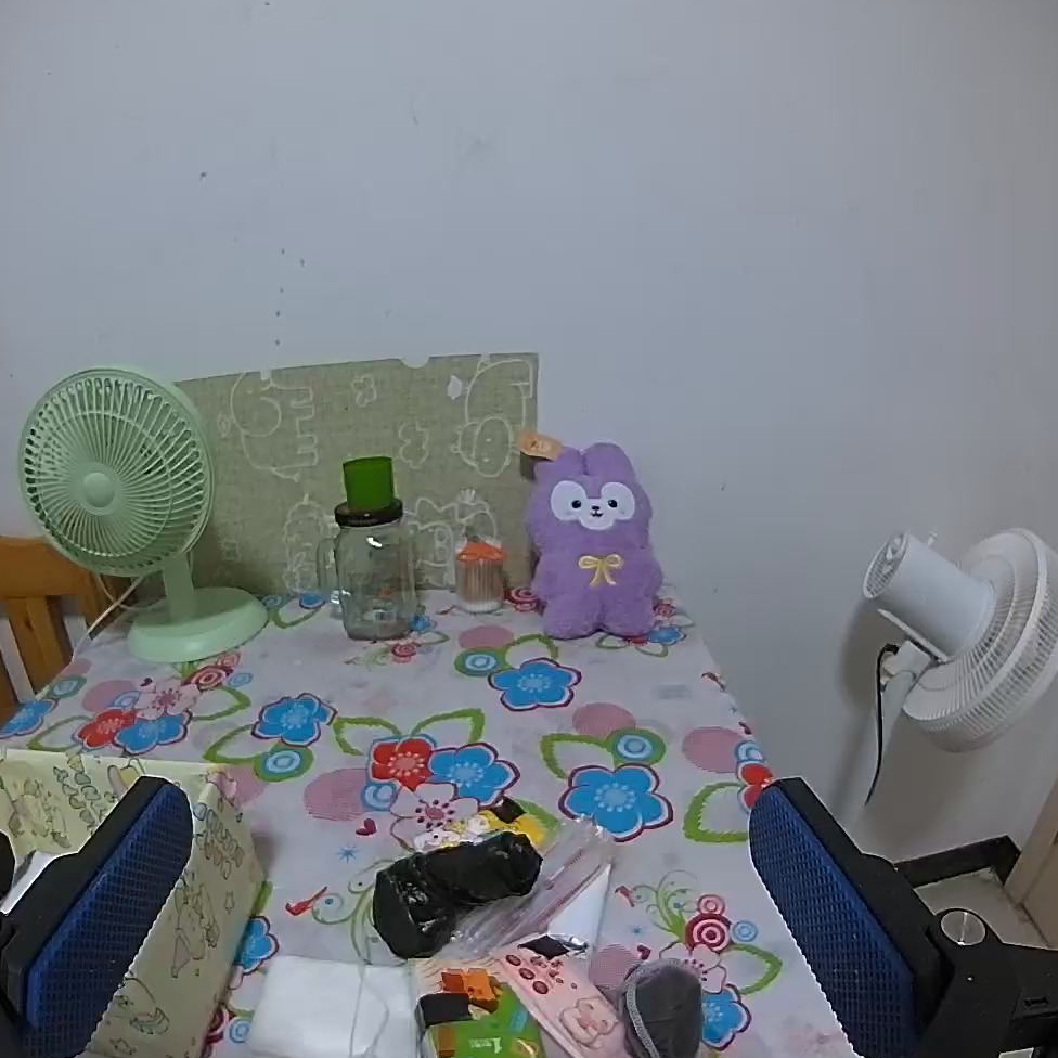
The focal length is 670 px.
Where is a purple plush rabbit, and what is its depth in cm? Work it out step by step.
Position in the image: (588, 517)
Edges: (535, 547), (648, 537)
Span in pixels = √((648 - 535)² + (547 - 537)²) = 113 px
Physical span ≈ 12.1 cm
Distance from the camera = focal length · physical span / span in pixels = 670 · 12.1 / 113 = 71.7 cm
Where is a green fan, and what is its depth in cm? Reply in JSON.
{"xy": [112, 448], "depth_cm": 54.6}
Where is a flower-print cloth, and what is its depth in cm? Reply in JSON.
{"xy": [347, 747], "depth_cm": 52.9}
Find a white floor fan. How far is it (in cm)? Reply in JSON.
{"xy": [985, 624], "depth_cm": 60.6}
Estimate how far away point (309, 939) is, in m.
0.349
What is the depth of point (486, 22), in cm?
56.2
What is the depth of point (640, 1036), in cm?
24.2
